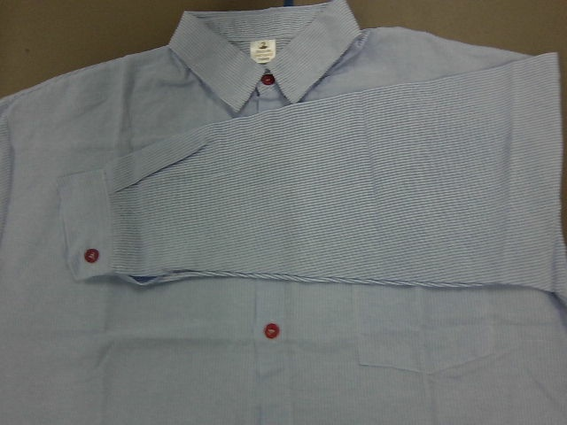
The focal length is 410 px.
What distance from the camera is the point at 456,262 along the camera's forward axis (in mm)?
351

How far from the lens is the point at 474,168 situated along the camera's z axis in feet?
1.228

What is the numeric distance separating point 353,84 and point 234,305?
9.36 inches

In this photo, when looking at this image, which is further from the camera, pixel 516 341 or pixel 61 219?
pixel 61 219

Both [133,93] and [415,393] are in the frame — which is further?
[133,93]

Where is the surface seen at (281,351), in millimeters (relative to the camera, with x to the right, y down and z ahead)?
(-3, 120, 351)

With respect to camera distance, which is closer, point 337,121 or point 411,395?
point 411,395

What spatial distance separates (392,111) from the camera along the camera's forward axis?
39.1cm

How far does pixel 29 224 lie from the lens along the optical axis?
38.8cm

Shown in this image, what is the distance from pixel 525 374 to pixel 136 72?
0.452m

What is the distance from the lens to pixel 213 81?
0.403m

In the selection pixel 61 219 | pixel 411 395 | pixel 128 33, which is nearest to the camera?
pixel 411 395

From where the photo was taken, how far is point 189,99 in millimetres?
407

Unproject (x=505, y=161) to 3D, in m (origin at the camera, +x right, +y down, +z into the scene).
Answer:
(0.200, -0.045, 0.371)

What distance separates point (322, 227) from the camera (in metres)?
0.366

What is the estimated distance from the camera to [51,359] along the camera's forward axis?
0.361 m

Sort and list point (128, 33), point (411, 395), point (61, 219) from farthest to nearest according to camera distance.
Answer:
point (128, 33) → point (61, 219) → point (411, 395)

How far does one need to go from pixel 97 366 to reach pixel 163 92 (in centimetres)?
26.3

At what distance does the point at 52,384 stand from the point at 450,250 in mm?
365

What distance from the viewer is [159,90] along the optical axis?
0.411 metres

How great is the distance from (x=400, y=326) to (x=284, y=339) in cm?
9.8

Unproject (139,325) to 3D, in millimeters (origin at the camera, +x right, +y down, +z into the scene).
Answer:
(-128, 101, 361)

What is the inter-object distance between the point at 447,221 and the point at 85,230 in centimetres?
33.1
